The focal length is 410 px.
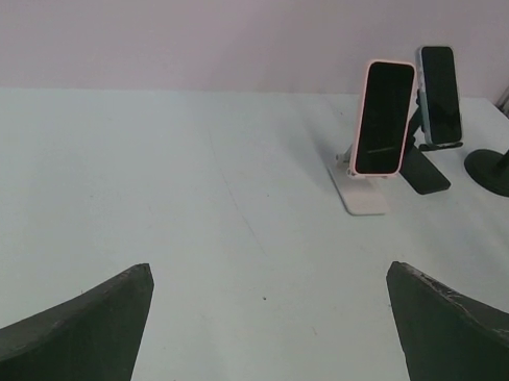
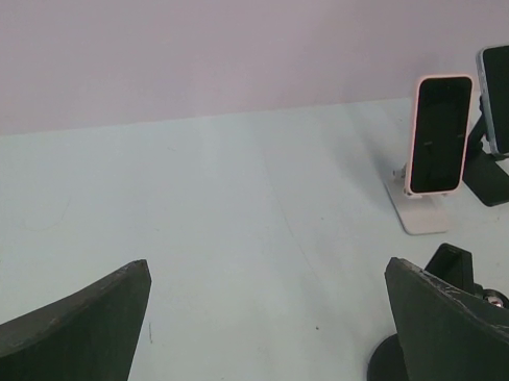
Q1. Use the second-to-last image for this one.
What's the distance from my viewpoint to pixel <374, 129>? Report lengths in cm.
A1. 53.6cm

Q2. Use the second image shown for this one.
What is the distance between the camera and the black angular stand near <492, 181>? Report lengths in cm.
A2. 60.3cm

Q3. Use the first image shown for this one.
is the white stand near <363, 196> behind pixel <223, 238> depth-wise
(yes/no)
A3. yes

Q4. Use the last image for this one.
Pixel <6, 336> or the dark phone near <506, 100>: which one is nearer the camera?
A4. pixel <6, 336>

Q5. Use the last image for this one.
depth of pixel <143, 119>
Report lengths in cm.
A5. 70.1cm

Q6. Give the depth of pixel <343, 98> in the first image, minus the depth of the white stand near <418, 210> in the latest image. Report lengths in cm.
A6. 23.2cm

